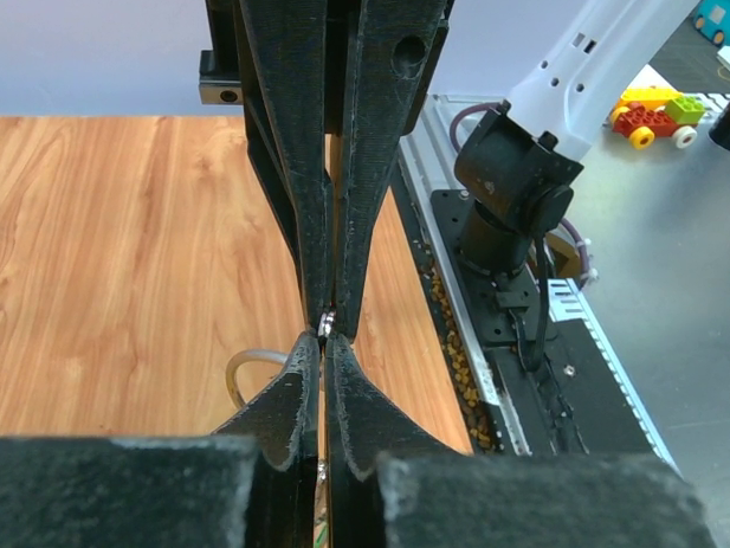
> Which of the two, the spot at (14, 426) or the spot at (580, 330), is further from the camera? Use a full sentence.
Depth comparison of the spot at (14, 426) and the spot at (580, 330): the farther is the spot at (580, 330).
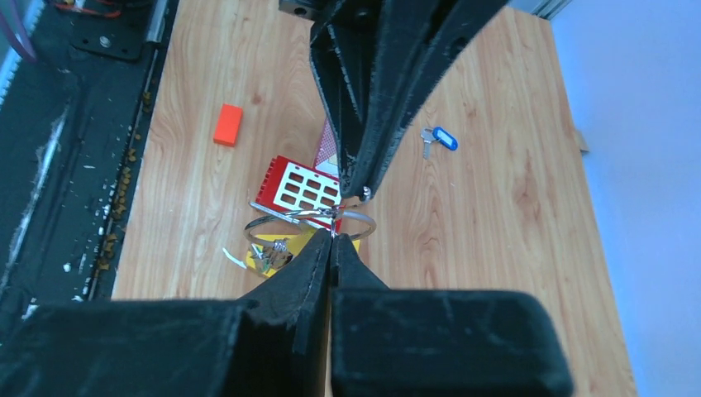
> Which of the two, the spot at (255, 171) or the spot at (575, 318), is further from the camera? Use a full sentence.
Depth comparison of the spot at (255, 171) and the spot at (575, 318): the farther is the spot at (575, 318).
